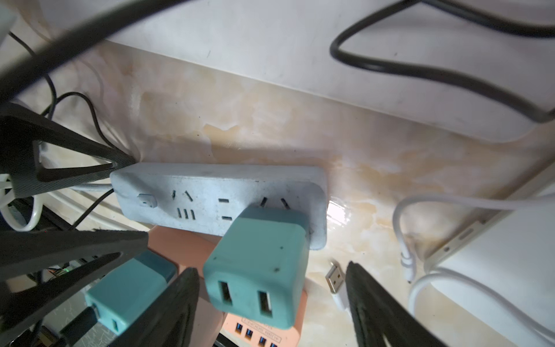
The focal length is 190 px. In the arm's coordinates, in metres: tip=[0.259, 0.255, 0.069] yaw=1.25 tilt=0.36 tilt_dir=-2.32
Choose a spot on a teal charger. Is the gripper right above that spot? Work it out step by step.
Teal charger: pixel (255, 255)
Going straight down, the gripper lands at: (273, 279)
Gap right in the image ≈ -0.007 m
Gap up in the image ≈ 0.017 m
Image right, in the arm's axes = (cos(yaw), sin(yaw)) = (cos(1.25), sin(1.25)) = (0.315, 0.949)
Image up, in the arm's axes = (-sin(yaw), cos(yaw)) = (-0.949, 0.315)
Move = gap right × image right + gap up × image up = -0.007 × (0.315, 0.949) + 0.017 × (-0.949, 0.315) = (-0.018, -0.001) m
Goal = tip + move = (0.259, 0.255) + (-0.018, -0.001) = (0.241, 0.254) m
Distance to move = √((-0.018)² + (-0.001)²) = 0.018 m
Lined up (within 0.02 m)? 0.018 < 0.02, so yes
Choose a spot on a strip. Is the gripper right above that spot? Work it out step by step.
Strip: pixel (210, 186)
Going straight down, the gripper lands at: (273, 279)
Gap right in the image ≈ -0.054 m
Gap up in the image ≈ 0.026 m
Image right, in the arm's axes = (cos(yaw), sin(yaw)) = (cos(1.25), sin(1.25)) = (0.315, 0.949)
Image up, in the arm's axes = (-sin(yaw), cos(yaw)) = (-0.949, 0.315)
Move = gap right × image right + gap up × image up = -0.054 × (0.315, 0.949) + 0.026 × (-0.949, 0.315) = (-0.042, -0.043) m
Goal = tip + move = (0.259, 0.255) + (-0.042, -0.043) = (0.217, 0.212) m
Distance to move = √((-0.042)² + (-0.043)²) = 0.060 m
Lined up (within 0.02 m)? 0.060 ≥ 0.02, so no
